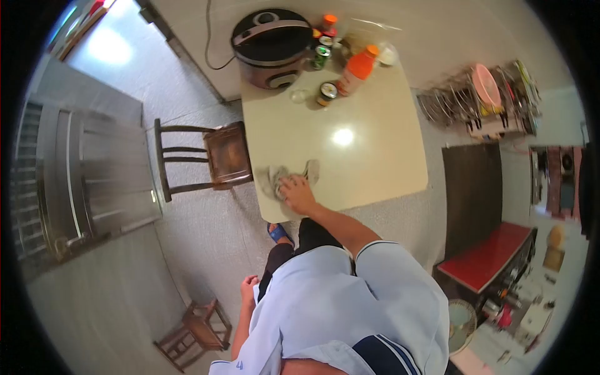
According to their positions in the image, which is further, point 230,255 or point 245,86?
point 230,255

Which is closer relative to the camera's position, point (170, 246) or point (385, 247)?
point (385, 247)

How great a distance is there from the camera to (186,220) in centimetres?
118.1

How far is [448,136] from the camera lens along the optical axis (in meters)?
1.316

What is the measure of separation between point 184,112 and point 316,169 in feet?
3.610

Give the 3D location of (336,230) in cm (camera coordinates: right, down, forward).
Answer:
(9.2, 10.4, 49.0)

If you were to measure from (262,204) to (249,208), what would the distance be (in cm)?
58.8

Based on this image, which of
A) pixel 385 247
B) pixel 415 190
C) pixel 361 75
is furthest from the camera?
pixel 415 190

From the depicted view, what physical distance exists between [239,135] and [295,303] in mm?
873

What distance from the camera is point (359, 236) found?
436 millimetres

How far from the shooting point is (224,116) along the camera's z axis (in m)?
1.141

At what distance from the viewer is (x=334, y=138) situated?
2.403 ft

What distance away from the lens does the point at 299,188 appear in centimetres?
65.5

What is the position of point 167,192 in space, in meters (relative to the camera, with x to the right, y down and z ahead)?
(-0.556, 0.008, 0.651)

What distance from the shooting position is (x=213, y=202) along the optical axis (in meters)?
1.207

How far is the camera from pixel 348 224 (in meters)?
0.469

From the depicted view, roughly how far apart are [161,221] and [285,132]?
3.742 ft

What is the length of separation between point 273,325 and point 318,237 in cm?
57.9

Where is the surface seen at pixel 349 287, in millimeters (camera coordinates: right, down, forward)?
(76, 153, 272)

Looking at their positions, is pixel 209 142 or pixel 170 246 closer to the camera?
pixel 209 142

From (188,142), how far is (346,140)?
3.435 feet

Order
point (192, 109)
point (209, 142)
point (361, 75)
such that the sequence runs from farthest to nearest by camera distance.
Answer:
point (192, 109)
point (209, 142)
point (361, 75)

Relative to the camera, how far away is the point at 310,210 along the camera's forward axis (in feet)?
1.888
